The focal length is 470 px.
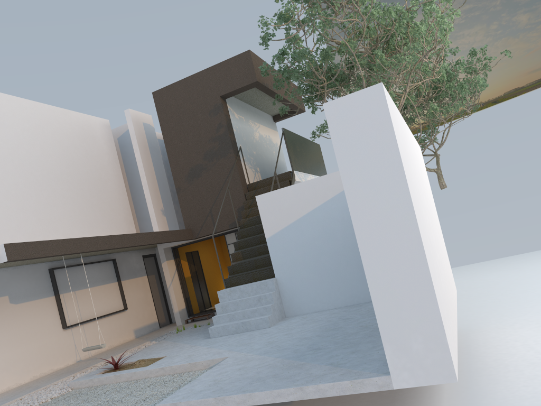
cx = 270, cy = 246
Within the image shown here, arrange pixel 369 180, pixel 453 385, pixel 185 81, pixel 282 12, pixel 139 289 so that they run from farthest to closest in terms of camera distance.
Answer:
pixel 139 289
pixel 185 81
pixel 282 12
pixel 453 385
pixel 369 180

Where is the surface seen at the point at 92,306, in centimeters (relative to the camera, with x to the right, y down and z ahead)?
(-402, 135, 1051)

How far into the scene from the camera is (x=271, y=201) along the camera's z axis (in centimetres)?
830

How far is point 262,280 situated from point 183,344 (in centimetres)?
178

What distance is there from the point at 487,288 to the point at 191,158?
7.46 m

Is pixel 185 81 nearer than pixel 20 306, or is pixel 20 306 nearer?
pixel 20 306

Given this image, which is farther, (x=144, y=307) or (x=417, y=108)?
(x=417, y=108)

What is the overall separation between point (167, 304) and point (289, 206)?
6.37m

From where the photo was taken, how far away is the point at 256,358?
5.60 meters

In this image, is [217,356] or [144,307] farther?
[144,307]

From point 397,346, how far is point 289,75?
795 cm

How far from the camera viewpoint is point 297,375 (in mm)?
4395

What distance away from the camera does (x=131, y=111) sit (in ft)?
40.1

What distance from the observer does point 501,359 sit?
18.7 ft

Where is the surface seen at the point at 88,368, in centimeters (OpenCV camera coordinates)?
(-338, 226, 866)

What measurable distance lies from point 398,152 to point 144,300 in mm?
9894

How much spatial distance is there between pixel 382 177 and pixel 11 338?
25.7 feet

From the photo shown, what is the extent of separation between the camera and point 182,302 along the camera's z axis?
1235 cm

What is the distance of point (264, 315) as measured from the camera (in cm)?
786

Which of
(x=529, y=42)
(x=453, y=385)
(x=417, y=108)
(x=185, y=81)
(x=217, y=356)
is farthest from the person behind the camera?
(x=529, y=42)

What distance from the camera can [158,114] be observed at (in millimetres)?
11495

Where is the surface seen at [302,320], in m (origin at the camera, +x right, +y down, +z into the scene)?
(0.53, 1.19, 7.60)

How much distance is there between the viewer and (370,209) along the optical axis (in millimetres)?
3681
